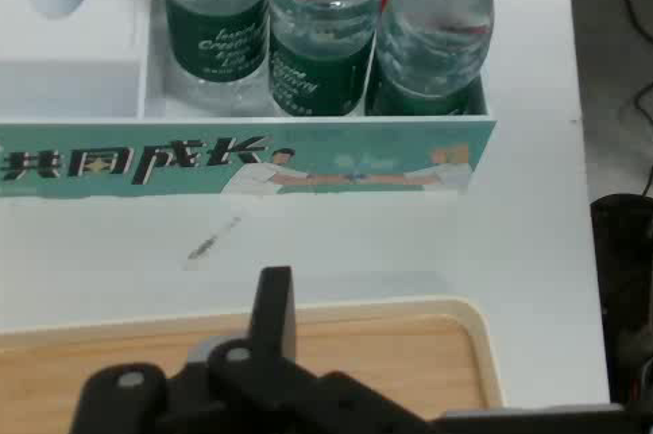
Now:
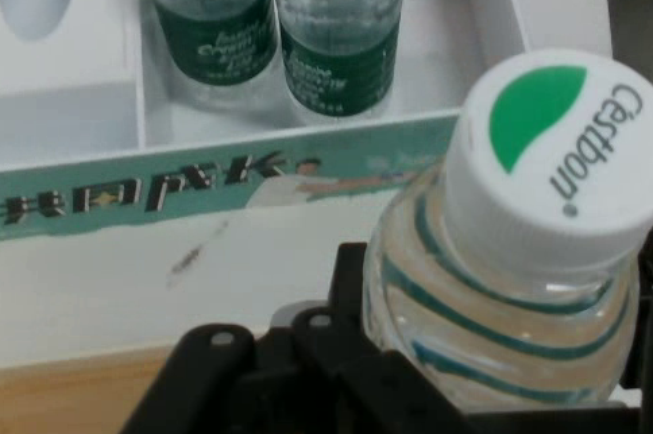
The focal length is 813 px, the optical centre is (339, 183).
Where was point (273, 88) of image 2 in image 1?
[257, 90]
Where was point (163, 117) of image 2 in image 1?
[158, 104]
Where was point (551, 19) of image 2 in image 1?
[502, 60]
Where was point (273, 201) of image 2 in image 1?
[247, 189]
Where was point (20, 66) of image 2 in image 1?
[39, 41]
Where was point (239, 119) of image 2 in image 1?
[223, 114]
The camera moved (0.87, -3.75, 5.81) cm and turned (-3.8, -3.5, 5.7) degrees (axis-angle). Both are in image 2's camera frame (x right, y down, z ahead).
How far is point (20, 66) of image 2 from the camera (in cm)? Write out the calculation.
Same point in image 1: (39, 41)
Lens distortion: small
Corrected for the turn = (39, 41) rotated by (3.8, 3.5, -5.7) degrees = (76, 16)
Shift in x = 76 - 20 = 56 px
Pixels from centre = 76 - 339 = -263 px
Depth = (focal length * move right - pixels from centre * move ahead) / shift = (813 * 0.87 - (-263) * 5.81) / 56 = (707.31 - (-1528.03)) / 56 = 2235.34 / 56 = 39.9 cm
